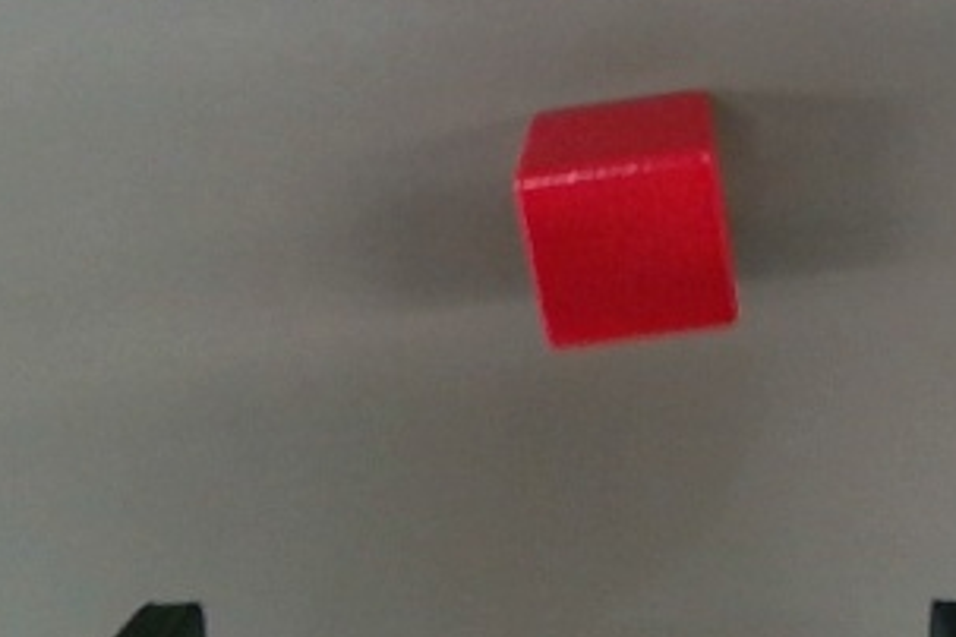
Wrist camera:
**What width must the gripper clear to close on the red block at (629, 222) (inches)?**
Maybe 2.0 in.

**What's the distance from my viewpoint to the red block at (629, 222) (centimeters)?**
Somewhere near 29.8 cm.

